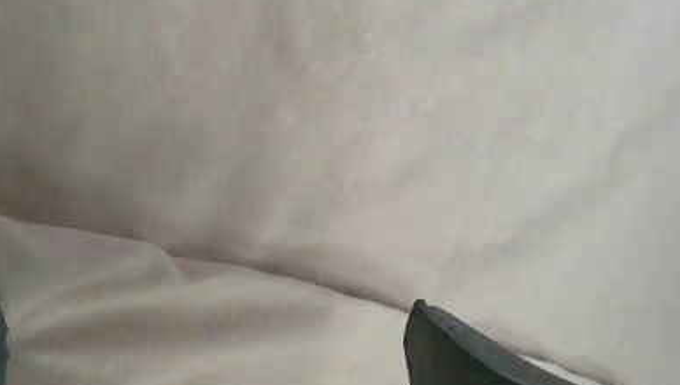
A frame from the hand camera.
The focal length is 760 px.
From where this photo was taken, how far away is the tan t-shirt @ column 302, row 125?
About 184 mm from the camera.

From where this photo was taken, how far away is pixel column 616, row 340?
About 312 mm from the camera.

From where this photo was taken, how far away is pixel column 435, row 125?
About 215 mm from the camera.

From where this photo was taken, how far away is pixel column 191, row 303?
About 174 mm from the camera.

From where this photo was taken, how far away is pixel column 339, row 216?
About 199 mm from the camera.

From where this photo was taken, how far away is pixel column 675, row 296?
About 337 mm from the camera.

